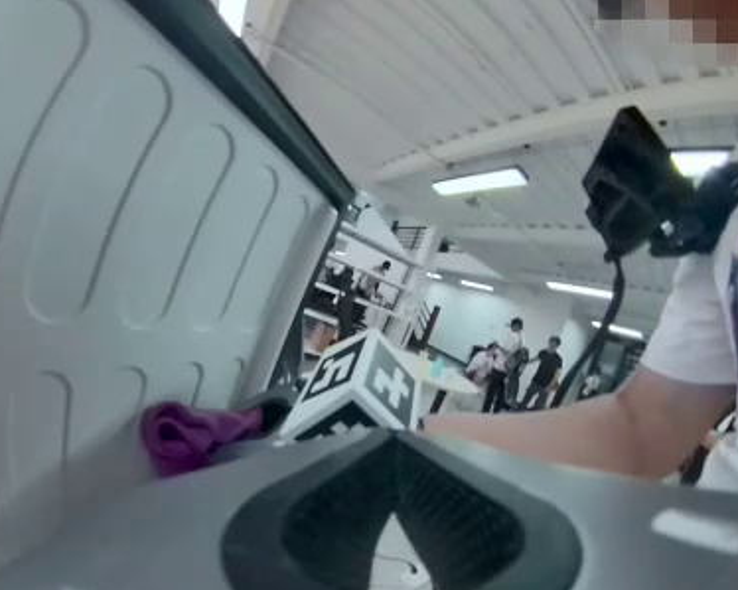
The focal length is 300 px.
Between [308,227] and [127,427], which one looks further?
[308,227]

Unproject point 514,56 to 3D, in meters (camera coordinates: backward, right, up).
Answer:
(-1.438, 0.895, 1.510)

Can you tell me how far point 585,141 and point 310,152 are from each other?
253.5 cm

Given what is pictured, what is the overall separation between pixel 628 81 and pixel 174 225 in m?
2.27

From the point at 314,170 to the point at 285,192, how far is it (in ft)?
0.12

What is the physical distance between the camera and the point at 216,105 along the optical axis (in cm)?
15.7

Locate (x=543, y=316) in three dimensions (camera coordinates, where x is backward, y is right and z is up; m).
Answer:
(-4.276, 2.766, -0.356)

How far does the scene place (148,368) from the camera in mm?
185

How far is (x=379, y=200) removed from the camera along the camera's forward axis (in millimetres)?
4248

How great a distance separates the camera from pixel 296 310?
0.31 metres

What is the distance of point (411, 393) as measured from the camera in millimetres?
212

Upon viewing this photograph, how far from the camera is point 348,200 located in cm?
32.8

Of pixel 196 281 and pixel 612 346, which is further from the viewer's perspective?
pixel 612 346

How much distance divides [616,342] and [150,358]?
538.1 centimetres

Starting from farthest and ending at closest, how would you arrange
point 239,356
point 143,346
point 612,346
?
1. point 612,346
2. point 239,356
3. point 143,346

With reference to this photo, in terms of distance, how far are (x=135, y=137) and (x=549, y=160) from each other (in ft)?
9.71

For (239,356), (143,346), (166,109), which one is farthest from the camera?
(239,356)

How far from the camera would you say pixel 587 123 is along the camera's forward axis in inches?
58.40

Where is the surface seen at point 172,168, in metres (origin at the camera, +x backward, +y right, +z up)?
(-0.153, -0.118, 0.074)

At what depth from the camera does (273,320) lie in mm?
299

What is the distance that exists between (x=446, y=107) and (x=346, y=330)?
96.12 inches

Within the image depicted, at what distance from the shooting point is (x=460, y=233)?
13.920ft
